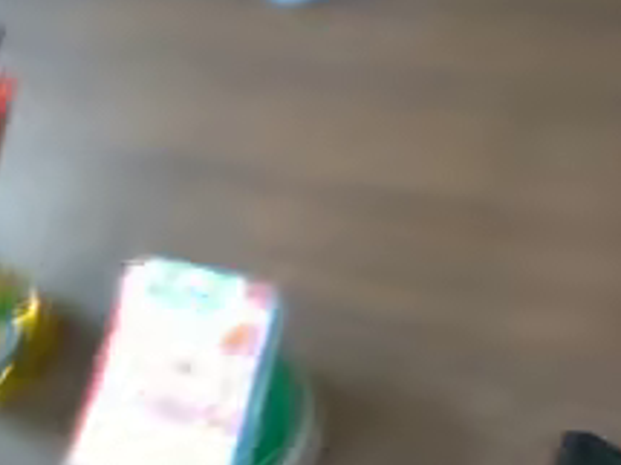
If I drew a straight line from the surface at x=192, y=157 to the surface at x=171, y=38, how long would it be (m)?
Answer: 0.070
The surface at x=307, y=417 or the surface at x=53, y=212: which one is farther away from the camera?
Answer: surface at x=53, y=212
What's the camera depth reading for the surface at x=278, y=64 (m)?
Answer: 0.471
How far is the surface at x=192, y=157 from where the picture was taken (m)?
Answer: 0.461
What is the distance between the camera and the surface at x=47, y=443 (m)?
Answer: 0.428
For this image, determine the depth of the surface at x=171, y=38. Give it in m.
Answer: 0.485
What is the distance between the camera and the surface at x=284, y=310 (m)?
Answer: 0.432
